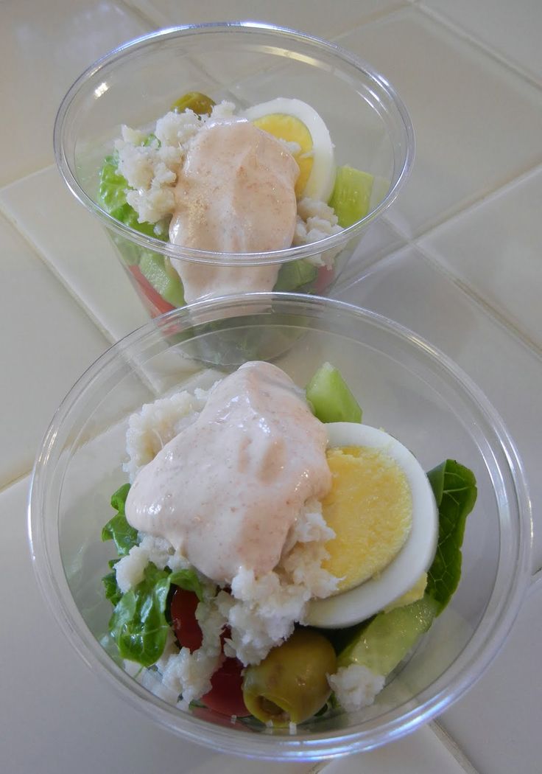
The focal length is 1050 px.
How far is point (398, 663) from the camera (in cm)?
22.0
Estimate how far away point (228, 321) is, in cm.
25.7
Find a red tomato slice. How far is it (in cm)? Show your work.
Position in the image: (185, 619)
Edge pixels: (180, 588), (191, 652)
Span in pixels = sqrt((191 - 180)**2 + (652 - 588)**2) = 65 px
Real span ~ 1.4 cm
Depth = focal length * real span / span in pixels = 1050 * 1.4 / 65 = 22.6 cm
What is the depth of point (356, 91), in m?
0.306
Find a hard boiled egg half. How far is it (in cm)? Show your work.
Position in the image: (373, 524)
Edge pixels: (362, 620), (381, 431)
Span in pixels = sqrt((381 - 362)**2 + (620 - 431)**2) = 190 px
Real span ~ 4.1 cm
Depth = focal length * real span / span in pixels = 1050 * 4.1 / 190 = 22.7 cm
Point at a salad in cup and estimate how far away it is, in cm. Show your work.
Position in the image: (275, 551)
Edge pixels: (105, 640), (458, 464)
Span in pixels = sqrt((458 - 105)**2 + (640 - 464)**2) = 394 px
Real span ~ 8.2 cm
Depth = focal length * real span / span in pixels = 1050 * 8.2 / 394 = 21.9 cm
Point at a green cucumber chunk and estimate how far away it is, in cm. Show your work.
Position in the image: (389, 636)
Edge pixels: (339, 666), (437, 603)
Span in pixels = sqrt((437 - 339)**2 + (666 - 603)**2) = 117 px
Real span ~ 2.4 cm
Depth = focal length * real span / span in pixels = 1050 * 2.4 / 117 = 21.5 cm
